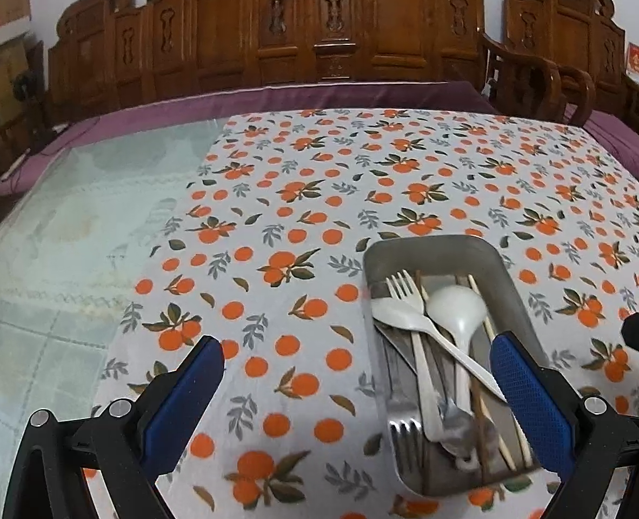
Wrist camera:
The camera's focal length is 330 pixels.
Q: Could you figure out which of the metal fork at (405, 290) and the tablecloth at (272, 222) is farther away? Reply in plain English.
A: The more distant is the tablecloth.
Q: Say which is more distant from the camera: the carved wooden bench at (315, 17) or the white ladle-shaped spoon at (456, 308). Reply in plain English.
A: The more distant is the carved wooden bench.
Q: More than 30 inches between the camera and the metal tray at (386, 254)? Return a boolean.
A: false
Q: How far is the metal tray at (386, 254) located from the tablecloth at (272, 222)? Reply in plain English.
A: They're about 6.3 inches apart.
